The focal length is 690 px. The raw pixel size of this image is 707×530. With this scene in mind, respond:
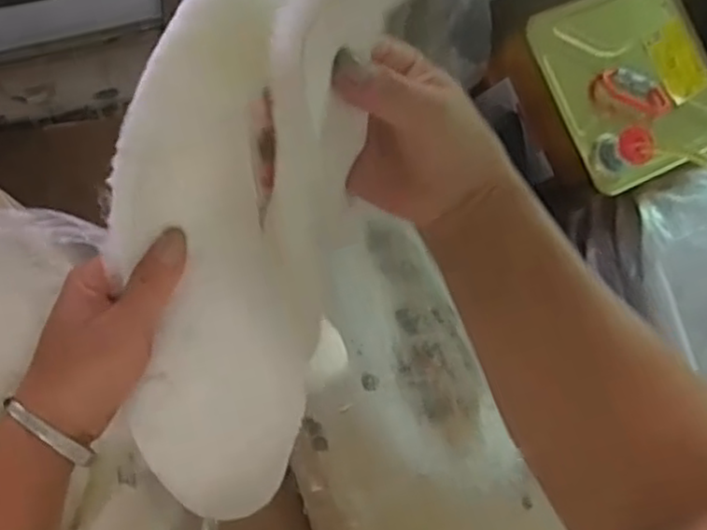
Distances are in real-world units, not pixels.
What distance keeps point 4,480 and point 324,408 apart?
1.346 ft

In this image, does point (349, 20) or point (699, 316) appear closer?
point (349, 20)

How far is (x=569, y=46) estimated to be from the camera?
901 millimetres

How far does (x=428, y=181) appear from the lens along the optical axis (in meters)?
0.367

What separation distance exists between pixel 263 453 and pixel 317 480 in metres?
0.300

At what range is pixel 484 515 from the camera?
26.72 inches

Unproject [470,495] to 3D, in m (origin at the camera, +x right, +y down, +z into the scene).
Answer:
(0.103, 0.218, 0.683)

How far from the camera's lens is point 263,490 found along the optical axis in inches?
14.47

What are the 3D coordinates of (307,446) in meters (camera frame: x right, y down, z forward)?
(-0.048, 0.174, 0.662)

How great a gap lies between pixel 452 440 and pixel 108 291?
45.2 centimetres

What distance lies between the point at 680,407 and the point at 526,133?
629 millimetres

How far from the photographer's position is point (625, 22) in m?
0.937

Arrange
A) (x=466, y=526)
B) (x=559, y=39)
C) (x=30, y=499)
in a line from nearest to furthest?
(x=30, y=499), (x=466, y=526), (x=559, y=39)

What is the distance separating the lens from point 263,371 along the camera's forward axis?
35.3 centimetres

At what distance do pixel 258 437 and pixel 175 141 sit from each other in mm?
159

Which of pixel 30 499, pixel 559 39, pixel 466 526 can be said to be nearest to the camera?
pixel 30 499

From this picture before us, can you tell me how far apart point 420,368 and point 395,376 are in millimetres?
29

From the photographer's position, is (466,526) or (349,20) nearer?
(349,20)

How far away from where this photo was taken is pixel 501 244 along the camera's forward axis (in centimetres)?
38.5

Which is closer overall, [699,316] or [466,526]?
[466,526]

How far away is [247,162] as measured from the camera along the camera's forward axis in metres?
0.334

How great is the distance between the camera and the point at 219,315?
34.3 cm

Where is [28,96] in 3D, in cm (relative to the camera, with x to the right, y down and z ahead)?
(-36.9, -19.3, 73.1)
